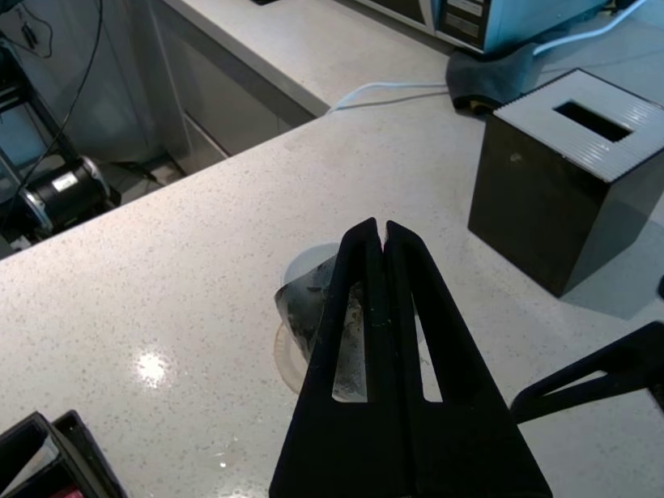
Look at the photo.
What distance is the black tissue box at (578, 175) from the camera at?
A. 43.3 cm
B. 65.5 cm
A. 43.3 cm
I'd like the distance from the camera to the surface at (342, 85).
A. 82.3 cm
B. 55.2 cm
A. 82.3 cm
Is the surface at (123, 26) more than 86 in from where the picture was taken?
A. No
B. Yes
A. No
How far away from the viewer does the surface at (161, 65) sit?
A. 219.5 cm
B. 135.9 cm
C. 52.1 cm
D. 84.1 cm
B. 135.9 cm
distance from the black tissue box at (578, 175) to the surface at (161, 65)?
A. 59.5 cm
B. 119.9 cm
B. 119.9 cm
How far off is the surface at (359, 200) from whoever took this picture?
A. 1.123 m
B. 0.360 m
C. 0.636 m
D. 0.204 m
C. 0.636 m
